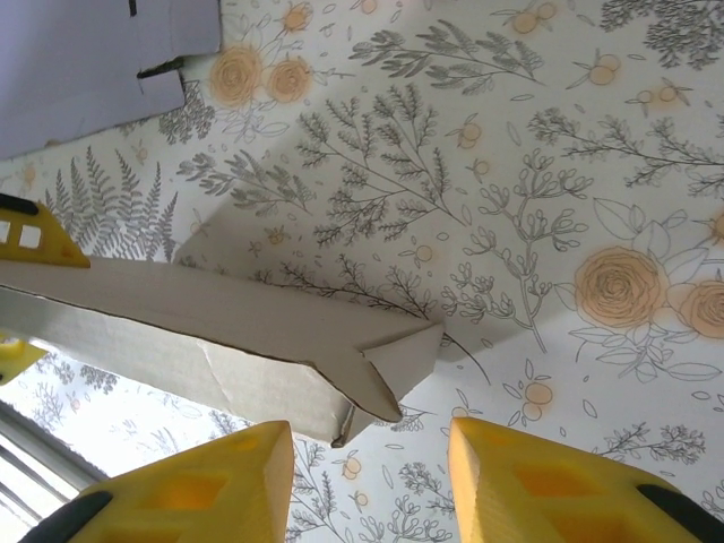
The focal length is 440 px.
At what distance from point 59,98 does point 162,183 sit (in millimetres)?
129

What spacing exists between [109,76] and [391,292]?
10.55 inches

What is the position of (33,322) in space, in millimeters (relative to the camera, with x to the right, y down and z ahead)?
(-122, 19, 160)

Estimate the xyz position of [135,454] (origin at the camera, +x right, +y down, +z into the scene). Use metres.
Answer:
(-0.171, 0.136, 0.325)

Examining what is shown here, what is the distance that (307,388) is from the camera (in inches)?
4.44

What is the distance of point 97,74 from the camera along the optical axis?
0.330 metres

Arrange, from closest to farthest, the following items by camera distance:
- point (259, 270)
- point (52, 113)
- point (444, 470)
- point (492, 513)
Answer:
point (492, 513)
point (444, 470)
point (259, 270)
point (52, 113)

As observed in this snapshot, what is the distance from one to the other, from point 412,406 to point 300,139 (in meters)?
0.173

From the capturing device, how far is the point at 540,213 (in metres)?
0.225

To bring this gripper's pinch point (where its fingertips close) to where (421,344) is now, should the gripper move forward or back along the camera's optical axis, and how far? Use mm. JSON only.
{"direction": "forward", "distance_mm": 106}

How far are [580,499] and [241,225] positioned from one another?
0.857 feet

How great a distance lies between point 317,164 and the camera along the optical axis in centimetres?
26.9

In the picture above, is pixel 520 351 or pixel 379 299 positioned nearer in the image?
pixel 520 351

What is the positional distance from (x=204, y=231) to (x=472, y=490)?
26.6cm

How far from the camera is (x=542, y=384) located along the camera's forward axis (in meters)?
0.225

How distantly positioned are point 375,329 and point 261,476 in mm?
105

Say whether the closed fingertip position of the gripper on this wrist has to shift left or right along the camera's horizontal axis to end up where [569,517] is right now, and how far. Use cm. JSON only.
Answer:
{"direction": "right", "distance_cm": 2.6}

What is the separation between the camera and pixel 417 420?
0.248 m

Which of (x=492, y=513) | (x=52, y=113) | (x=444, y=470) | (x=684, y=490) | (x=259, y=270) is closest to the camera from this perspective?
(x=492, y=513)

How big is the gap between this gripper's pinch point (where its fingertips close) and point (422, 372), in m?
0.125

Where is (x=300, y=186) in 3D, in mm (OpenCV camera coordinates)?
(-40, -52, 273)

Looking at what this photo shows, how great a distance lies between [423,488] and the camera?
24.7cm

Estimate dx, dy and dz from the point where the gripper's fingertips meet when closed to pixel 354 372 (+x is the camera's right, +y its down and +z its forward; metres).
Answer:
(-0.004, -0.008, 0.028)

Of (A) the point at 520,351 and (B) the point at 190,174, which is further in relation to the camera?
(B) the point at 190,174

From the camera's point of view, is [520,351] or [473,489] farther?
[520,351]

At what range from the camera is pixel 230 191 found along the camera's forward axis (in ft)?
0.957

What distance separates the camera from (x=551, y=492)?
73 millimetres
